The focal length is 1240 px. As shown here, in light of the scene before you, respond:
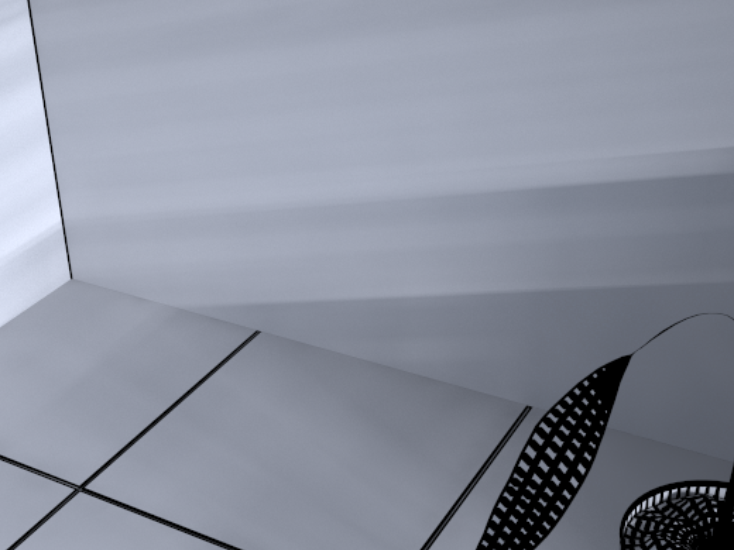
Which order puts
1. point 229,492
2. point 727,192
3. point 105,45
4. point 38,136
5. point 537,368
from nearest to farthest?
point 727,192, point 229,492, point 537,368, point 105,45, point 38,136

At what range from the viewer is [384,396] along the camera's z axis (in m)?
2.43

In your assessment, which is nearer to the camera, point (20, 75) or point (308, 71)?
point (308, 71)

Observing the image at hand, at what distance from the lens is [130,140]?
8.47 feet

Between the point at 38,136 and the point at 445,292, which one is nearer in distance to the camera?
the point at 445,292

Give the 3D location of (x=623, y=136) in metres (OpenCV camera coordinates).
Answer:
(0.41, -0.23, 2.05)

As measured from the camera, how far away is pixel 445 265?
2.34 m

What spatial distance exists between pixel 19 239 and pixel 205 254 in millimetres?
427

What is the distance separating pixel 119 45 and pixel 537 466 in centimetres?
165

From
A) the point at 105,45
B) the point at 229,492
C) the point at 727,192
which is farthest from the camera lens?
the point at 105,45

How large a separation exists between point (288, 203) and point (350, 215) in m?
0.14

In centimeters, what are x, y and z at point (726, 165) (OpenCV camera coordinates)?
(55, -17, 200)

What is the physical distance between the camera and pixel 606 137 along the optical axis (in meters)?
2.07

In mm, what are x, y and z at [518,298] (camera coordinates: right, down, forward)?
(271, 41, 2296)

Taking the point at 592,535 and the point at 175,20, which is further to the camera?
the point at 175,20

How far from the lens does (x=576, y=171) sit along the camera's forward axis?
212 centimetres

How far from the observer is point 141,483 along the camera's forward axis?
221 cm

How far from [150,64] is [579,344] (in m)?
0.99

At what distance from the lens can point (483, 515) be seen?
6.97ft

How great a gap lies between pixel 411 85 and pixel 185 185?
0.60 meters

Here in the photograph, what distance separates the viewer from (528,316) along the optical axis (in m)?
2.30

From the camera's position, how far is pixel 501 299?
2.31 m

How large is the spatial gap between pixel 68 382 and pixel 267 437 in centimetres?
46
